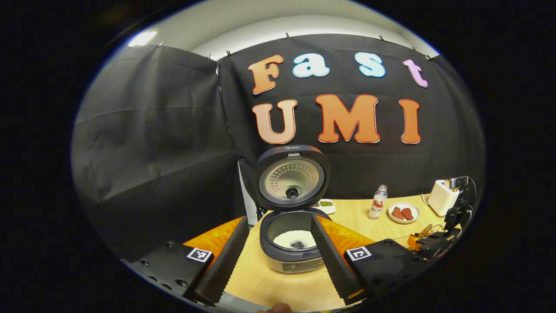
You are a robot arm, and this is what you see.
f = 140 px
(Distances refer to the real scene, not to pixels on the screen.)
The point at (247, 134) lies at a distance from the point at (289, 205) of about 30.4 inches.
The distance of the point at (276, 209) from the point at (213, 66) is about 54.3 inches.
Relative to the camera, the point at (335, 76) sits at a depth of 24.4 inches.
Seen from the camera, the point at (242, 144) lies at a depth of 42.6 inches.
